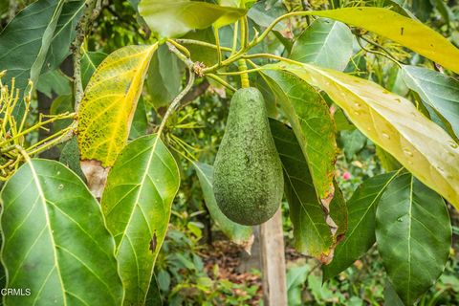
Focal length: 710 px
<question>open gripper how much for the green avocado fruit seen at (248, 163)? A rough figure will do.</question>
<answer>6 cm</answer>
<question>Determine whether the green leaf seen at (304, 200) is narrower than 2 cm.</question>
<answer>no</answer>
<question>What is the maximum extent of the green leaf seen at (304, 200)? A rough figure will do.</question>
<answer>14 cm</answer>
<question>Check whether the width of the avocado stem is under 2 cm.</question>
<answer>yes</answer>
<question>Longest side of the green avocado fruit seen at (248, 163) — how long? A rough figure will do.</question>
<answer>12 cm</answer>
